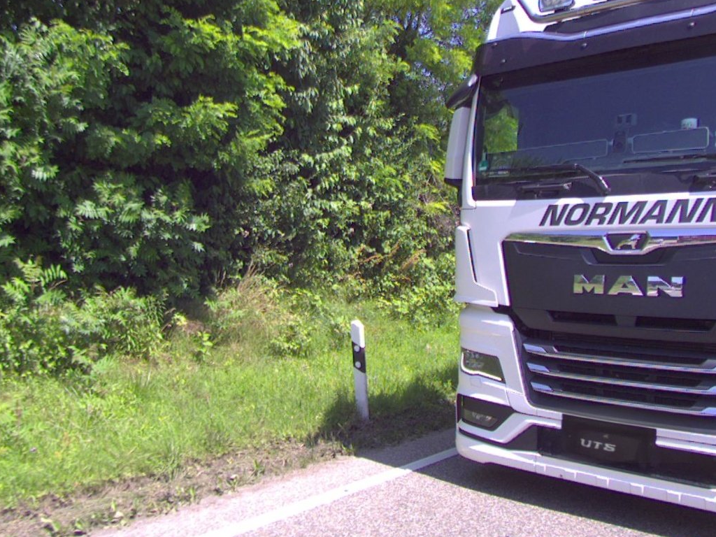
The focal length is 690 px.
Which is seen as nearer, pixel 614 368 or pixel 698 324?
pixel 698 324

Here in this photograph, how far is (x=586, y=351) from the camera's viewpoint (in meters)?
4.79

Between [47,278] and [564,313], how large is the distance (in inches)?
192

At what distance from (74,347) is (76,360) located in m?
0.48

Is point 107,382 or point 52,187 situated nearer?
point 107,382

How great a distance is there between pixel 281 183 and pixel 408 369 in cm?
343

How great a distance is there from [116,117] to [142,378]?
3102 mm

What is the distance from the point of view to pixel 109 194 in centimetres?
752

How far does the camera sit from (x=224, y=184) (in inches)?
379

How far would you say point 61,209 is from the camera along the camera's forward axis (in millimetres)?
7311

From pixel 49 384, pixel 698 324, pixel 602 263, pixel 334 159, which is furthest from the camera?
pixel 334 159

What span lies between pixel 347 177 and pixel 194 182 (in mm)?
3379

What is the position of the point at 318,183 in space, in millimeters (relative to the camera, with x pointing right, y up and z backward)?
(-623, 1245, -10649)

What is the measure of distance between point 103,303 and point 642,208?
5.29 meters

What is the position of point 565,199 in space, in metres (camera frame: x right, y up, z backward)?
(1.35, 0.44, -4.87)

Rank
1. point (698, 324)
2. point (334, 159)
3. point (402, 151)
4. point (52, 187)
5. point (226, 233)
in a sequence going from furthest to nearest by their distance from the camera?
point (402, 151)
point (334, 159)
point (226, 233)
point (52, 187)
point (698, 324)

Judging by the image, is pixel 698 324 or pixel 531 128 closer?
pixel 698 324

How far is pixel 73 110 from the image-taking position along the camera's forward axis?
7.88 meters

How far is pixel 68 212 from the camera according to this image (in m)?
7.48

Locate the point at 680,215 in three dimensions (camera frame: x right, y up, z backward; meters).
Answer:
(1.86, 0.30, -4.39)

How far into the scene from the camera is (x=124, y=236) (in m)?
8.03

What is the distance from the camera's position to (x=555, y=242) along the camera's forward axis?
4.91 metres

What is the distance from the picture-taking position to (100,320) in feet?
23.4
